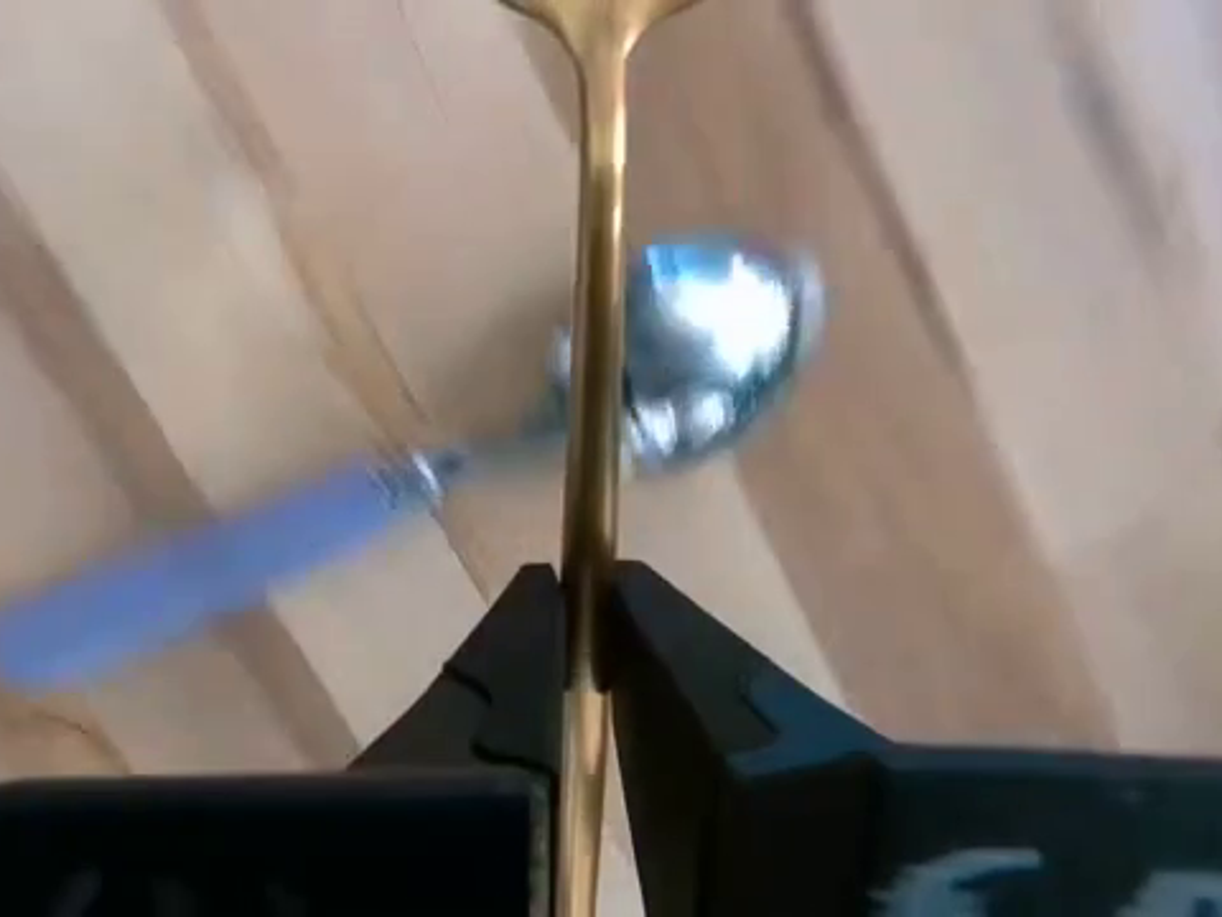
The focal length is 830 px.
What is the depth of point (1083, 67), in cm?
13.4
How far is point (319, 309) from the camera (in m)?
0.14
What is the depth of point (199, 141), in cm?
13.9
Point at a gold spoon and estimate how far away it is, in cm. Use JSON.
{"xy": [594, 39], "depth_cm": 12.7}
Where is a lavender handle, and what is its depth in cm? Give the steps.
Pixel: (128, 607)
Edges: (186, 533), (220, 615)
Size in pixels = sqrt((220 - 186)^2 + (615 - 533)^2) = 89 px
Real size: about 1.6 cm
Distance = focal length * real size / size in pixels = 830 * 1.6 / 89 = 14.9 cm
